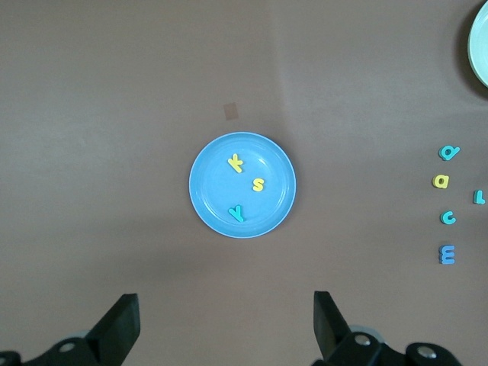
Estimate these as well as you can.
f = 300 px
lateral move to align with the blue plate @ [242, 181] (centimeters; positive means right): 0.3
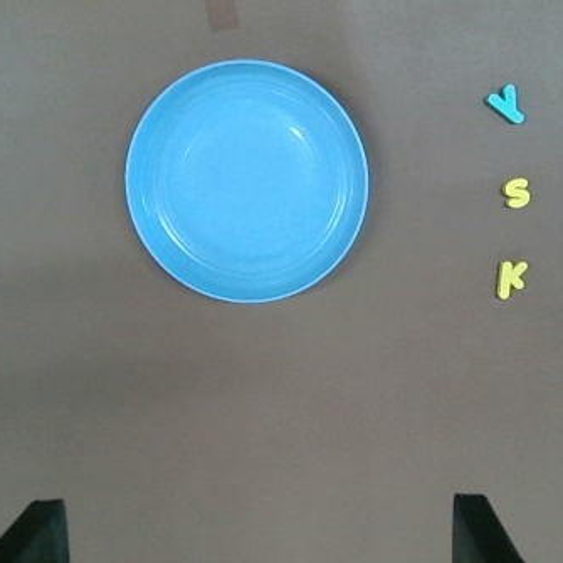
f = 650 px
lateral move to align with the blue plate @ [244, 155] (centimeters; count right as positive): -4.0
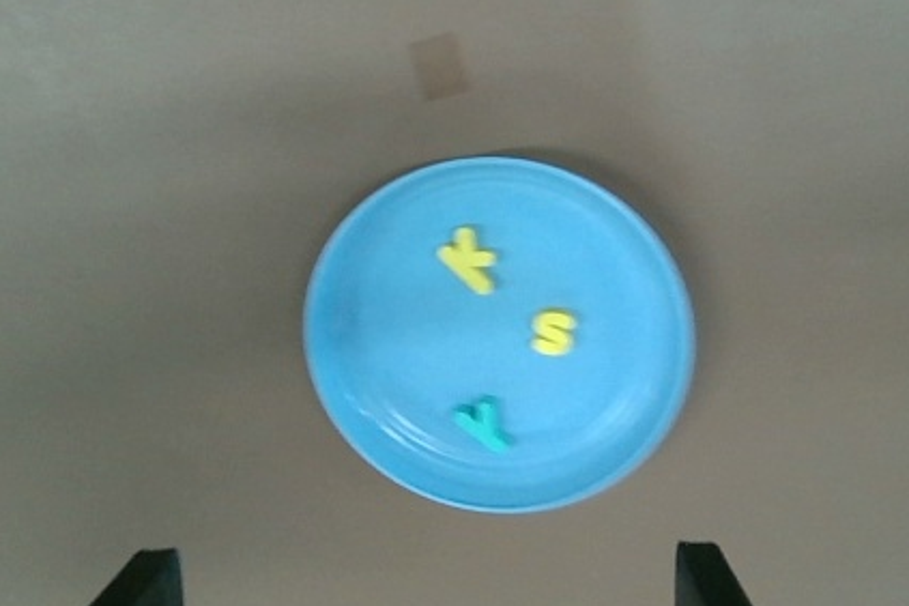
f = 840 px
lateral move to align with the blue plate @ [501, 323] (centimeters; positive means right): 1.8
